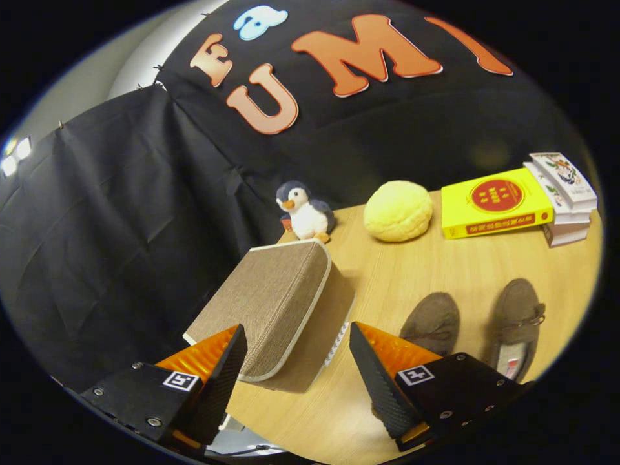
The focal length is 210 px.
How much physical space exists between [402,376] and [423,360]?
0.081 ft

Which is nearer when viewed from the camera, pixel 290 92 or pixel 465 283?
pixel 465 283

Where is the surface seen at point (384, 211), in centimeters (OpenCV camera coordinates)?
(16.0, -5.2, 43.4)

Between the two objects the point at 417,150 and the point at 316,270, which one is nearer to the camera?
the point at 316,270

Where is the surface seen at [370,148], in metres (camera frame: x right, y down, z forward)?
(0.197, -0.309, 0.616)

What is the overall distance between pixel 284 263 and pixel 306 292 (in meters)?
0.068

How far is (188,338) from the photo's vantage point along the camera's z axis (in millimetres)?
269

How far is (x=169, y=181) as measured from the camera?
0.793m

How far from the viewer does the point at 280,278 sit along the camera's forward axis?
30.1 centimetres

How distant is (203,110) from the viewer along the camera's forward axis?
79.5 centimetres

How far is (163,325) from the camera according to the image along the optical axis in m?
0.638

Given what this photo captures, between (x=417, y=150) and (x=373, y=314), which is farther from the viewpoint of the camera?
(x=417, y=150)

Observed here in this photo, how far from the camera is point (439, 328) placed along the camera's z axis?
203 millimetres

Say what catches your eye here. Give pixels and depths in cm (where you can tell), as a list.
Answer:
- table [393,271]: 41.4 cm
- books [522,200]
- storage box [264,304]: 26.7 cm
- yellow ball [398,211]: 41.7 cm
- penguin toy [304,211]: 60.7 cm

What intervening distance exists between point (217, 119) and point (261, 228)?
0.681 m

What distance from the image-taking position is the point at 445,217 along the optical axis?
395mm

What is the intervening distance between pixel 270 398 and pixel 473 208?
607 mm

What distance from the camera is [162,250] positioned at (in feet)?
2.398
